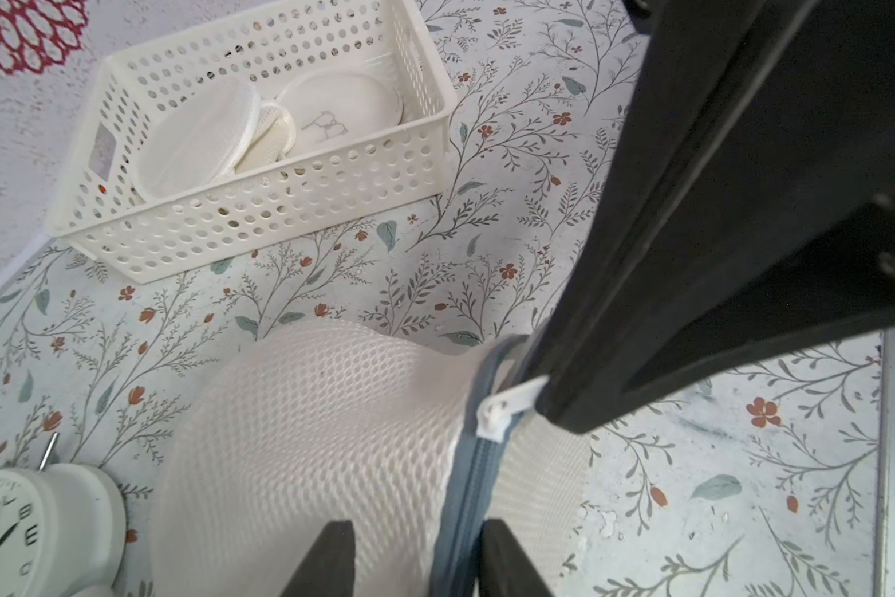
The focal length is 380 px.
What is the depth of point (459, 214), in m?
0.35
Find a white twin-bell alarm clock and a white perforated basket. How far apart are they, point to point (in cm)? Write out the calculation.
White twin-bell alarm clock: pixel (11, 555), depth: about 22.6 cm
White perforated basket: pixel (351, 25), depth: about 45.3 cm
Difference across the image: about 48.3 cm
Depth difference = 45.3 - 22.6 = 22.7 cm
Distance = sqrt(difference across the image^2 + depth difference^2) = sqrt(48.3^2 + 22.7^2) = 53.4 cm
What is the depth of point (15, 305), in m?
0.38
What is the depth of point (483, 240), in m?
0.33
